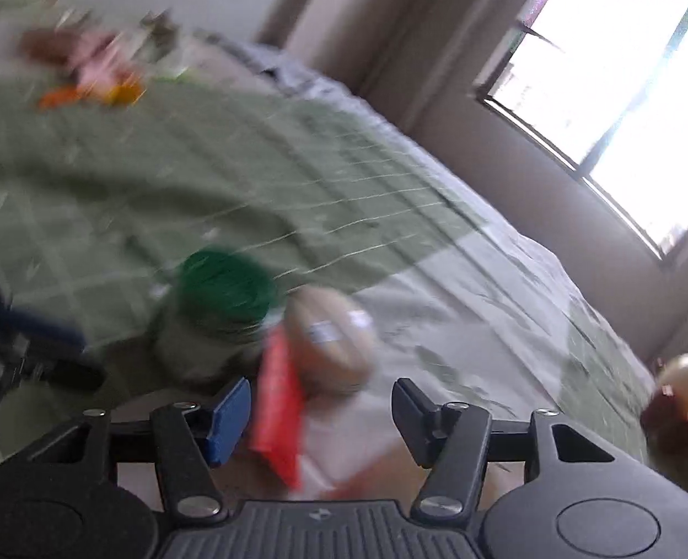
Query: Depth check: is the red packet at <277, 413> in front of the tan ball at <330, 341> from the camera's point of view?
Result: yes
Query: How far away does the jar at <217, 313> sit from the point where this was shot (millimeters)? Tell me briefly.
Result: Estimated at 224mm.
Query: Has point <467, 93> got more than 1000mm of space between it and the camera?
Result: yes
Query: Check whether the distance from the camera to point <14, 274> is below 500mm.
Result: yes
